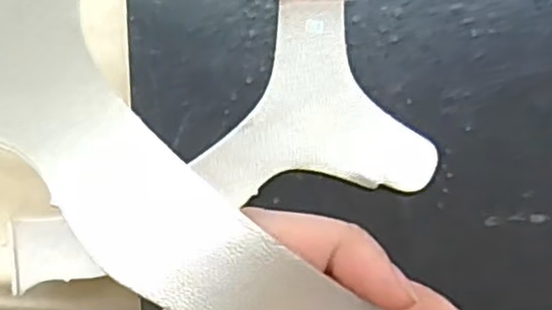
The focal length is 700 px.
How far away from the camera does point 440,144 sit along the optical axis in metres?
0.317

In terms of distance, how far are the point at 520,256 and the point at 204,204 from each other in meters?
0.200

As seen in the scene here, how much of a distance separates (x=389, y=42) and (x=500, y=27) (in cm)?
4.5

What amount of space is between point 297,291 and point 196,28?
182 mm

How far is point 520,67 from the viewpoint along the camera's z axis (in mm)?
320

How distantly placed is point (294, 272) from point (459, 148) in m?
0.175

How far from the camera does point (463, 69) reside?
32.0 cm

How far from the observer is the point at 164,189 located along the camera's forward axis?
6.05 inches

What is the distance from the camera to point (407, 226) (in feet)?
1.029

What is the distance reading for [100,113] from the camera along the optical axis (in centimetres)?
15.9

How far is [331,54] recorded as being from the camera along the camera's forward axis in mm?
315

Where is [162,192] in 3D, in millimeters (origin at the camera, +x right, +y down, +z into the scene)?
(-25, 8, 153)

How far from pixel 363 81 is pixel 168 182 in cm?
17.8

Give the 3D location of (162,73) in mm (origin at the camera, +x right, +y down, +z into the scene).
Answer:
(-52, -37, 314)

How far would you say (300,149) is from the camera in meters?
0.314

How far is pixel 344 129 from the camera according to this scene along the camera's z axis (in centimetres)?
31.5

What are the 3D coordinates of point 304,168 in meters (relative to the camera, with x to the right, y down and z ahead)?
(0.011, 0.006, 0.314)

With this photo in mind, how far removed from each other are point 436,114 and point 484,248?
60 millimetres
